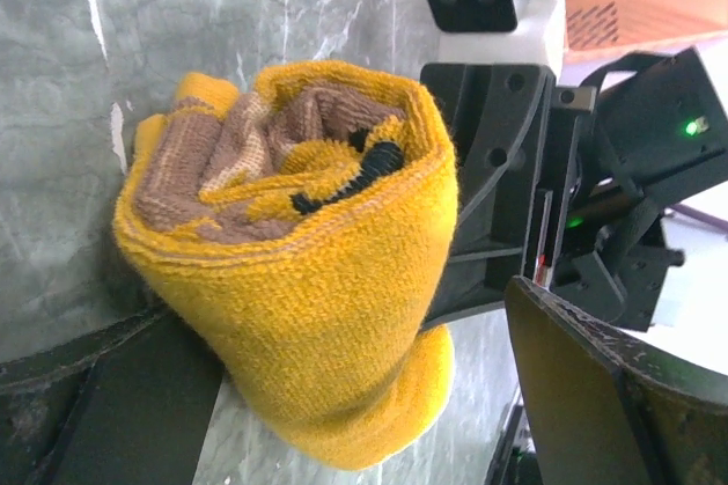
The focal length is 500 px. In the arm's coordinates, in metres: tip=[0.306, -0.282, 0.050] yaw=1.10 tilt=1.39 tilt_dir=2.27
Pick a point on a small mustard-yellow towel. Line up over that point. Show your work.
Small mustard-yellow towel: at (286, 217)
Spot straight below the gripper: (245, 290)
Gap right in the picture ≈ -0.053 m (as if seen from straight overhead; perspective puts the point's pixel right of the landing spot)
Gap up in the picture ≈ 0.007 m
Picture right, in the arm's axes = (cos(yaw), sin(yaw)) = (cos(1.10), sin(1.10)) = (0.454, 0.891)
Picture up, in the arm's axes = (-sin(yaw), cos(yaw)) = (-0.891, 0.454)
Move = gap right × picture right + gap up × picture up = -0.053 × (0.454, 0.891) + 0.007 × (-0.891, 0.454) = (-0.030, -0.044) m
New position = tip + move = (0.306, -0.282) + (-0.030, -0.044) = (0.276, -0.326) m
Length of the move = √((-0.030)² + (-0.044)²) = 0.053 m
Lined up before the move (within 0.02 m)? 0.053 ≥ 0.02, so no
